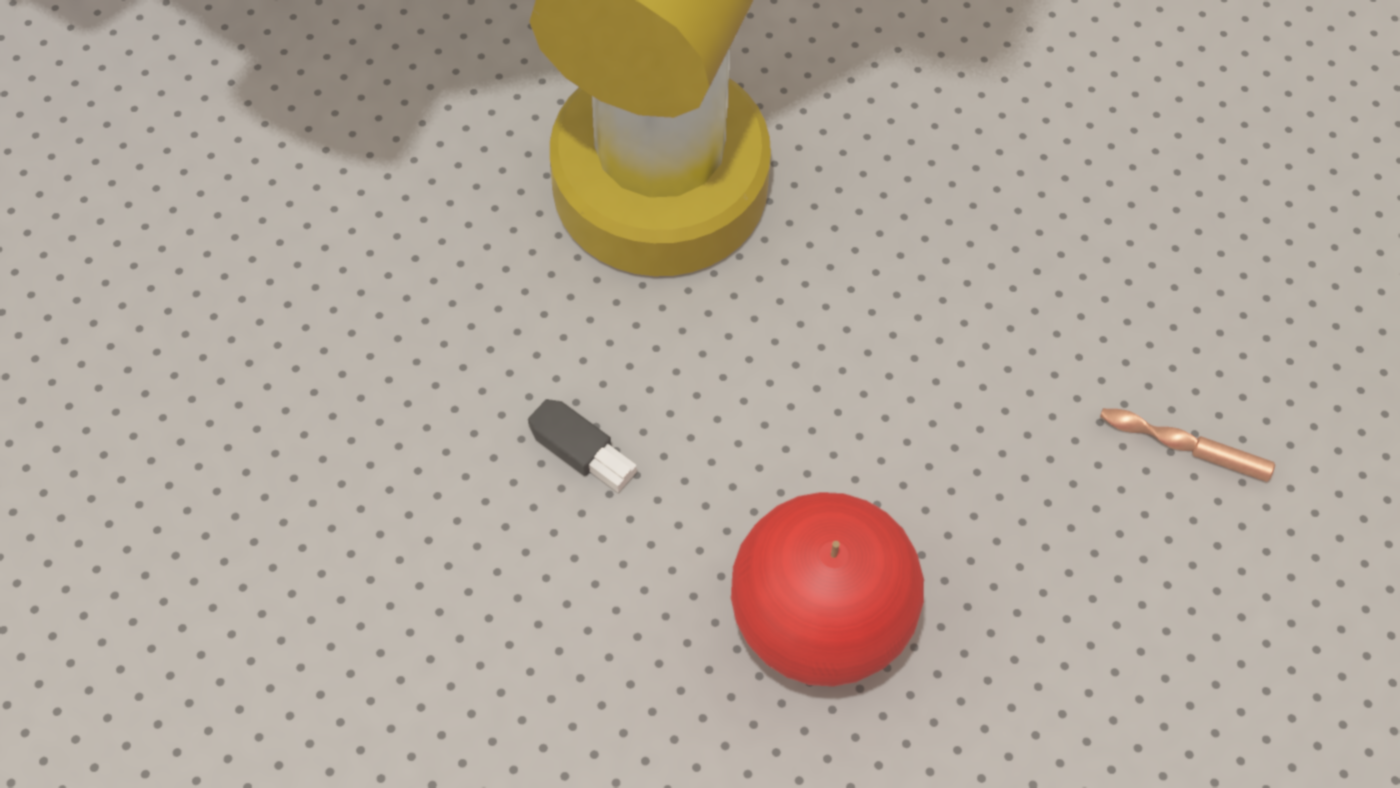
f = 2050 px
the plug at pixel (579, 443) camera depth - 819 mm.
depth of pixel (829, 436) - 836 mm.
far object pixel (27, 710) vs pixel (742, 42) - Pixel (742, 42).
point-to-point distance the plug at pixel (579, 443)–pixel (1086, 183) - 254 mm.
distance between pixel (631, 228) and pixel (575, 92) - 73 mm.
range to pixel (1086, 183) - 893 mm.
